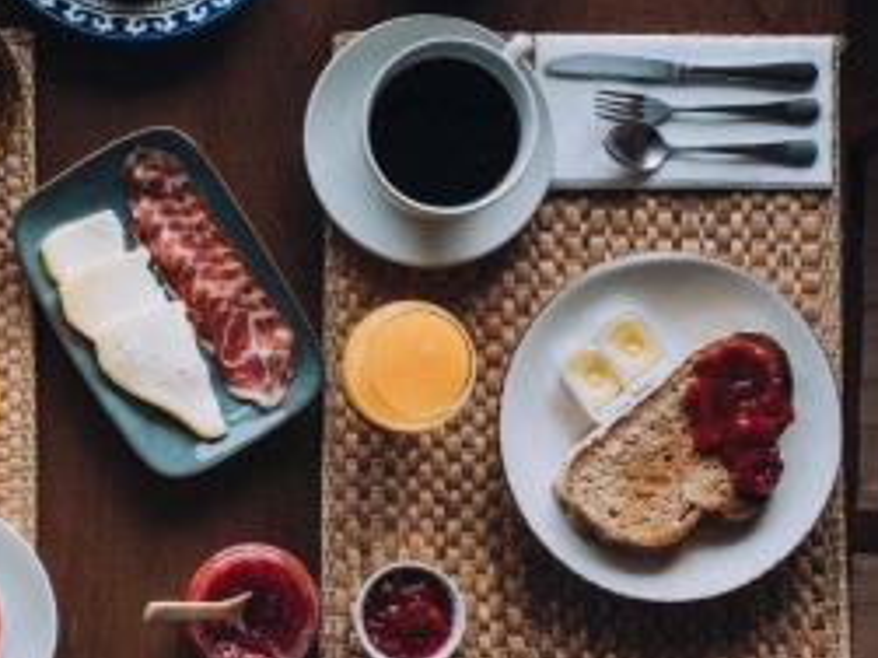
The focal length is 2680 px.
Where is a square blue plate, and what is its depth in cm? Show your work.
Position in the image: (236, 225)
Endpoints: (82, 162), (243, 446)
Apparent size = √((243 − 82)² + (446 − 162)²) = 326 px
Real size ≈ 21.2 cm
Distance = focal length × real size ÷ apparent size = 2680 × 21.2 ÷ 326 = 174.3 cm
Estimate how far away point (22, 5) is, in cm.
177.4
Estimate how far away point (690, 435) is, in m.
1.739
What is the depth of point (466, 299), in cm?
176.7
